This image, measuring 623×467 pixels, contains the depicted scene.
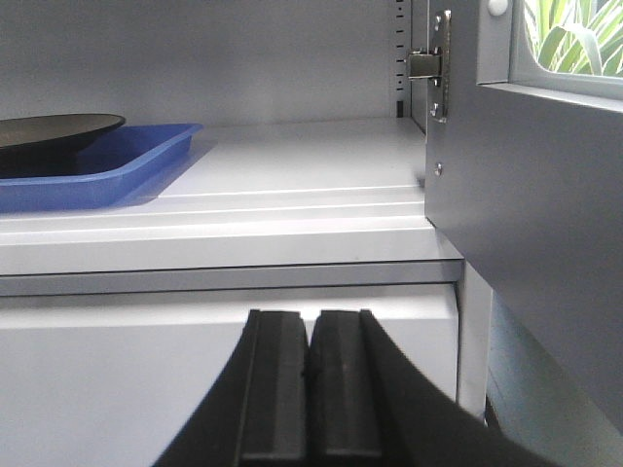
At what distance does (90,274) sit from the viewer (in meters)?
0.36

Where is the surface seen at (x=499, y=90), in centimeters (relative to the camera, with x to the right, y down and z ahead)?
(8.4, -5.7, 21.4)

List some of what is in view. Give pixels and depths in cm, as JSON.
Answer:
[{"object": "metal hinge", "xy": [433, 65], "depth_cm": 29.2}, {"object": "open door leaf", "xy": [544, 224], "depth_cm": 18.4}]

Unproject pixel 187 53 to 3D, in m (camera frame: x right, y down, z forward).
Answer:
(-0.183, -0.249, 0.728)

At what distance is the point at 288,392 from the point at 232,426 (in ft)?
0.04

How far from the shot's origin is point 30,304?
37.6 centimetres

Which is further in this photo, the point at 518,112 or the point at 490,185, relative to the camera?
the point at 490,185

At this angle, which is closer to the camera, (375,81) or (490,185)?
(490,185)

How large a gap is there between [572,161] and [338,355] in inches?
4.77

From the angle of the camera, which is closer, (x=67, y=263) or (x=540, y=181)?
(x=540, y=181)

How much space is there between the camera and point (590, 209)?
6.35 inches

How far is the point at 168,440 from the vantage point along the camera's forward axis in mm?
384

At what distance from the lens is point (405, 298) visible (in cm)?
35.4

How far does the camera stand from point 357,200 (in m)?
0.38

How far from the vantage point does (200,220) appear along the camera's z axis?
0.36 metres

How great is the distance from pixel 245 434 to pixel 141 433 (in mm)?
375

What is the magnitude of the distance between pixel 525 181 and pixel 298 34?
58.3 centimetres

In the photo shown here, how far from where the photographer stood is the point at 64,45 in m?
0.74
